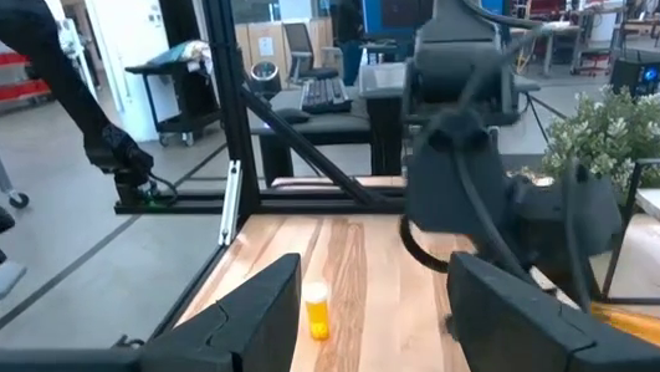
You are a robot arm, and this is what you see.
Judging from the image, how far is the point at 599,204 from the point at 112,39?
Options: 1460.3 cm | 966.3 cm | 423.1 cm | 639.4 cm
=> 423.1 cm
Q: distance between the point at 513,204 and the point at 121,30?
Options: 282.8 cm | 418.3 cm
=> 418.3 cm
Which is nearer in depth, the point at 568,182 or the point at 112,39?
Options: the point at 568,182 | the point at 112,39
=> the point at 568,182
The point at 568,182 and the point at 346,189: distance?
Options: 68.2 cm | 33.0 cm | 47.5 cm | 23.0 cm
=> 47.5 cm
